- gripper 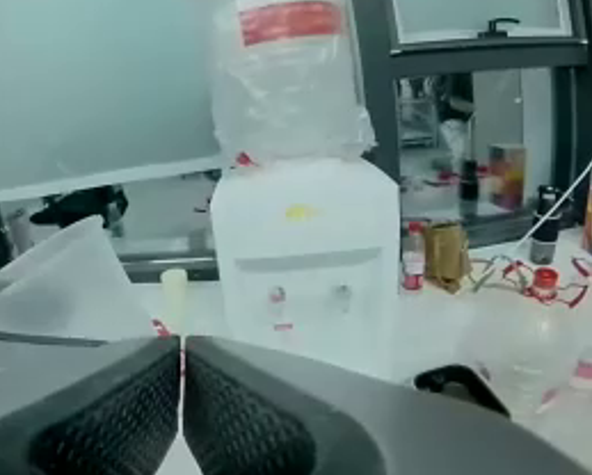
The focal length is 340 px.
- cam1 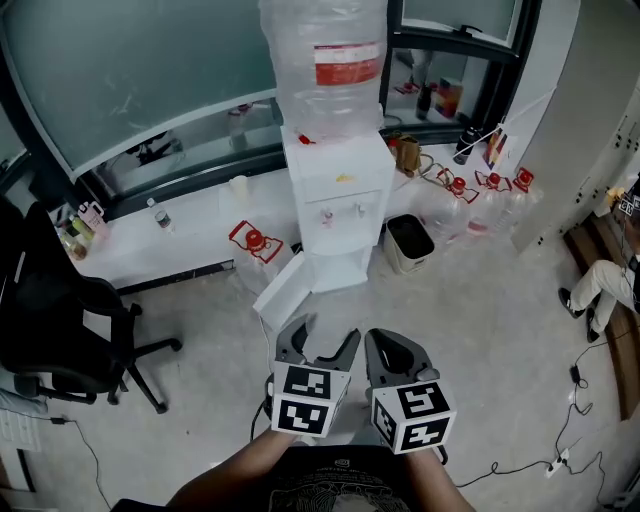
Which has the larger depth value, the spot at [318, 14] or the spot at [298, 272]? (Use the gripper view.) the spot at [298, 272]
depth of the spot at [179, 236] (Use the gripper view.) about 1.39 metres
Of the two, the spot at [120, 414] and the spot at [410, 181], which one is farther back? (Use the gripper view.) the spot at [410, 181]
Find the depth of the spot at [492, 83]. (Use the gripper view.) about 1.44 metres
